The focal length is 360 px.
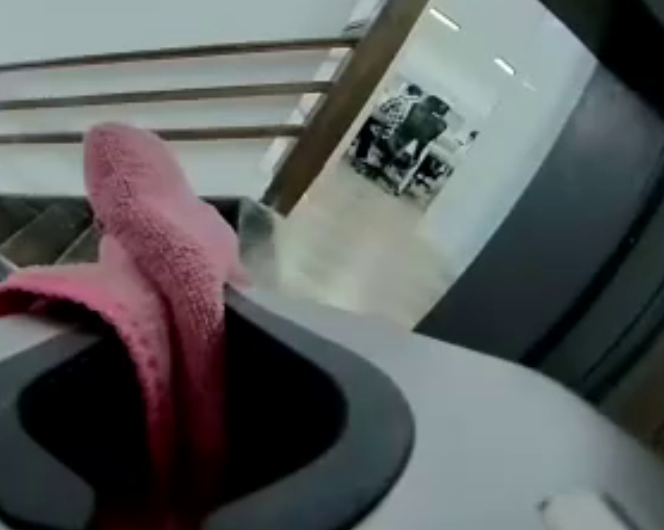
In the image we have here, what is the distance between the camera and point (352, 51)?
1113 mm

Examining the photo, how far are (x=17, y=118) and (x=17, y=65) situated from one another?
0.236m

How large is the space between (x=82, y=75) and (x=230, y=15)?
0.649 m

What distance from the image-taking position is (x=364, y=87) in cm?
116.5

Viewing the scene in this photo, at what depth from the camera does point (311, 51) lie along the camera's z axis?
1.151 m

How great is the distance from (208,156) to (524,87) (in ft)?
7.629

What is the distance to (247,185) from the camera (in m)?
1.360

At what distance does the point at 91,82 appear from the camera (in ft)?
3.385

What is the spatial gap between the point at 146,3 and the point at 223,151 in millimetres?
657

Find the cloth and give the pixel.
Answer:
(166, 259)

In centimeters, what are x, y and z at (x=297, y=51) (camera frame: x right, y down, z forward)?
(-8.4, -74.9, 115.1)

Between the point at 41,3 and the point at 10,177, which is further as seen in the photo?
the point at 10,177

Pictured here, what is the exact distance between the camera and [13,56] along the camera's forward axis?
89.3cm

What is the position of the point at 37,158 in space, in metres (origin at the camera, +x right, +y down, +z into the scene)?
(-1.208, -0.357, 1.126)

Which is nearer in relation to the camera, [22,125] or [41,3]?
[41,3]

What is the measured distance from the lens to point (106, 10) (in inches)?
35.90

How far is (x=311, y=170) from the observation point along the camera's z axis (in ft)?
4.264
